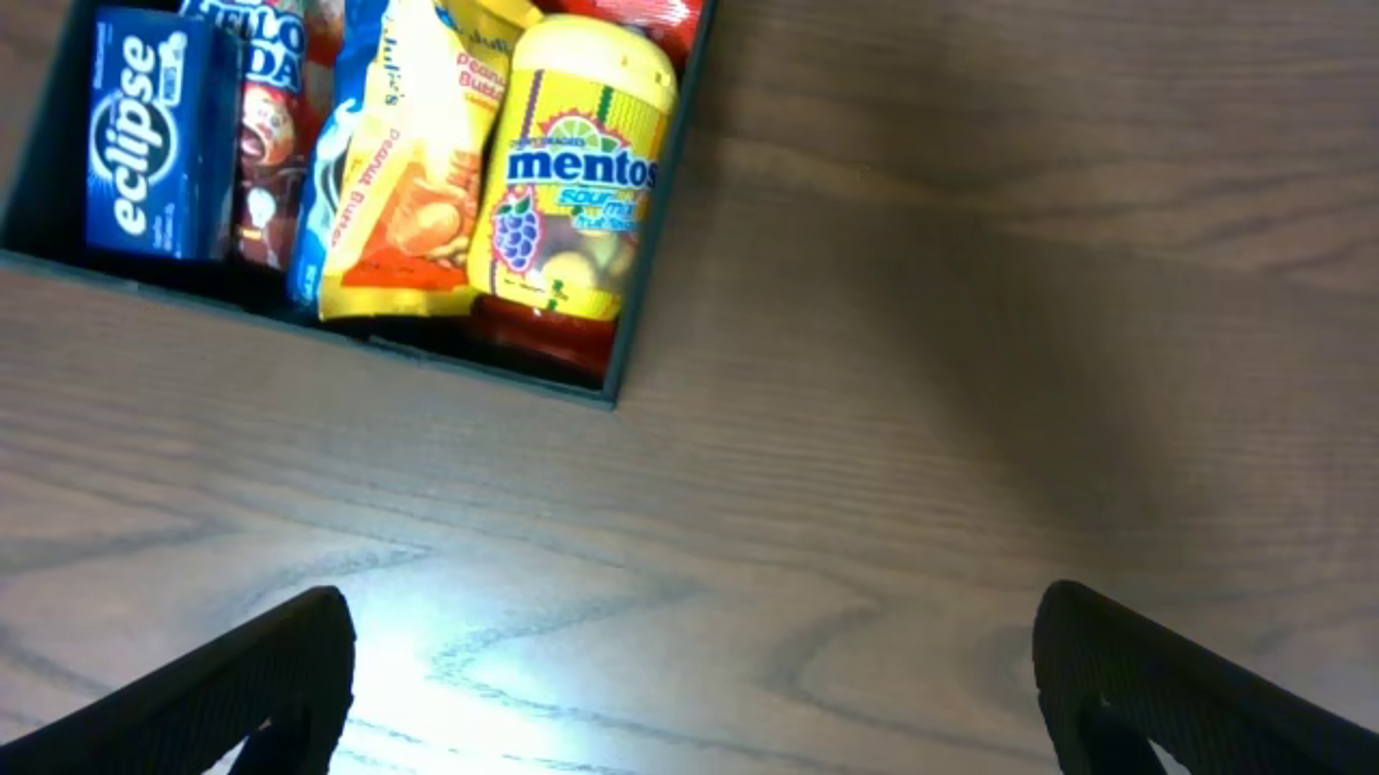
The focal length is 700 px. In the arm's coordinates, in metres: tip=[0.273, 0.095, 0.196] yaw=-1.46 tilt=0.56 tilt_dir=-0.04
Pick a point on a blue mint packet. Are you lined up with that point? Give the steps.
Blue mint packet: at (169, 61)
Where the gripper would land: (637, 523)
Gap right in the picture ≈ -0.157 m
Gap up in the picture ≈ 0.152 m
Picture right, in the arm's axes = (cos(yaw), sin(yaw)) = (cos(-1.46), sin(-1.46)) = (0.111, -0.994)
Picture up, in the arm's axes = (-sin(yaw), cos(yaw)) = (0.994, 0.111)
Move = gap right × picture right + gap up × picture up = -0.157 × (0.111, -0.994) + 0.152 × (0.994, 0.111) = (0.134, 0.173) m
Goal = tip + move = (0.273, 0.095) + (0.134, 0.173) = (0.407, 0.268) m
Length of the move = √(0.134² + 0.173²) = 0.219 m
Lined up (within 0.02 m)? 0.219 ≥ 0.02, so no
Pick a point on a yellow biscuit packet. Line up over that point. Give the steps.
Yellow biscuit packet: at (438, 67)
Where the gripper would land: (637, 523)
Gap right in the picture ≈ -0.068 m
Gap up in the picture ≈ 0.146 m
Picture right, in the arm's axes = (cos(yaw), sin(yaw)) = (cos(-1.46), sin(-1.46)) = (0.111, -0.994)
Picture up, in the arm's axes = (-sin(yaw), cos(yaw)) = (0.994, 0.111)
Move = gap right × picture right + gap up × picture up = -0.068 × (0.111, -0.994) + 0.146 × (0.994, 0.111) = (0.138, 0.084) m
Goal = tip + move = (0.273, 0.095) + (0.138, 0.084) = (0.411, 0.179) m
Length of the move = √(0.138² + 0.084²) = 0.162 m
Already lined up (within 0.02 m)? 0.162 ≥ 0.02, so no
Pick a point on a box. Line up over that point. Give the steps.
Box: at (39, 222)
Where the gripper would land: (637, 523)
Gap right in the picture ≈ -0.194 m
Gap up in the picture ≈ 0.098 m
Picture right, in the arm's axes = (cos(yaw), sin(yaw)) = (cos(-1.46), sin(-1.46)) = (0.111, -0.994)
Picture up, in the arm's axes = (-sin(yaw), cos(yaw)) = (0.994, 0.111)
Move = gap right × picture right + gap up × picture up = -0.194 × (0.111, -0.994) + 0.098 × (0.994, 0.111) = (0.076, 0.204) m
Goal = tip + move = (0.273, 0.095) + (0.076, 0.204) = (0.349, 0.299) m
Length of the move = √(0.076² + 0.204²) = 0.218 m
Already lined up (within 0.02 m)? 0.218 ≥ 0.02, so no
